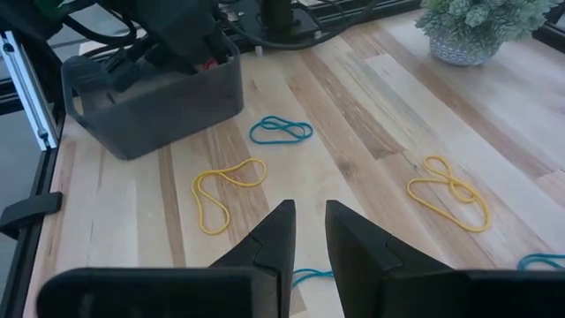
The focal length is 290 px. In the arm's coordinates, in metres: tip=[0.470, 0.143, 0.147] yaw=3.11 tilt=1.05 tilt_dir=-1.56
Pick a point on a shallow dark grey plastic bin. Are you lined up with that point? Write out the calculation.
Shallow dark grey plastic bin: at (173, 104)
Going straight down, the gripper lands at: (308, 308)
Gap right in the picture ≈ -0.143 m
Gap up in the picture ≈ 0.199 m
Picture right, in the arm's axes = (cos(yaw), sin(yaw)) = (cos(3.11), sin(3.11)) = (-1.000, 0.032)
Picture up, in the arm's axes = (-sin(yaw), cos(yaw)) = (-0.032, -1.000)
Move = gap right × picture right + gap up × picture up = -0.143 × (-1.000, 0.032) + 0.199 × (-0.032, -1.000) = (0.137, -0.204) m
Target = tip + move = (0.470, 0.143) + (0.137, -0.204) = (0.607, -0.061) m
Distance to move = √(0.137² + (-0.204)²) = 0.246 m
Lined up (within 0.02 m)? 0.246 ≥ 0.02, so no
